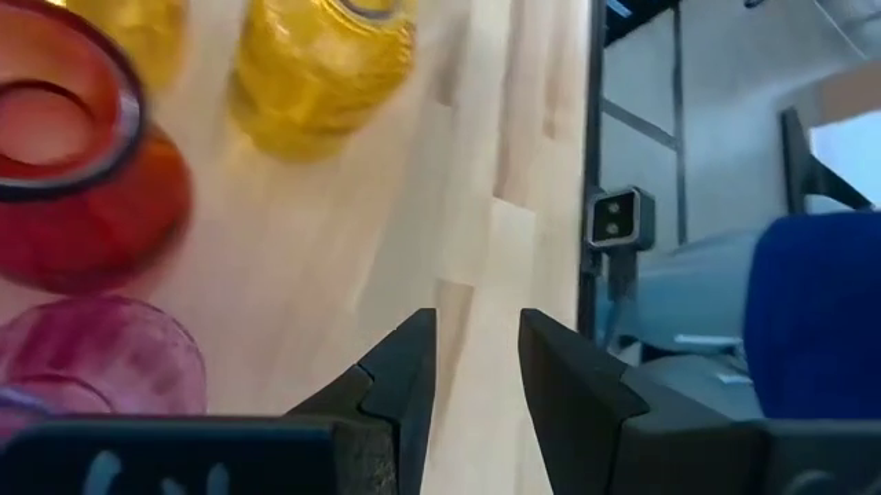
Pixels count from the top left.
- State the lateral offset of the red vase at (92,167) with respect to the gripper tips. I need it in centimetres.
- 8.6 cm left
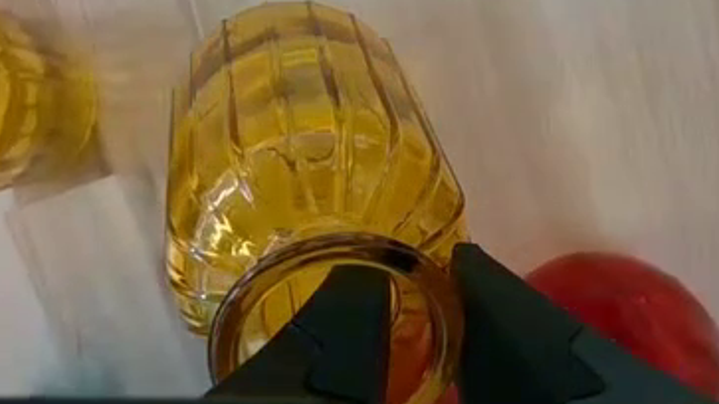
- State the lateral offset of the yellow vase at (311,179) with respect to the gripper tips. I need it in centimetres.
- 1.9 cm left
